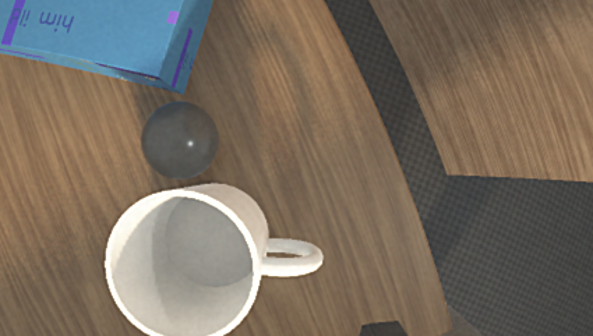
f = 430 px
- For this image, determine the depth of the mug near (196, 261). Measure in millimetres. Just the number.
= 319
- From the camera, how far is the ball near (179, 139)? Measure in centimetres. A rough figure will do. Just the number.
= 27
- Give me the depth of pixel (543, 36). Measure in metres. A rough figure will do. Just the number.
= 0.54
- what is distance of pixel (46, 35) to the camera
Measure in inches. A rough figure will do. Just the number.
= 10
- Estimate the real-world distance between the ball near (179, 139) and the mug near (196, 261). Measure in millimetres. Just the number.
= 105
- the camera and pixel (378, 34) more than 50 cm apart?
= Yes
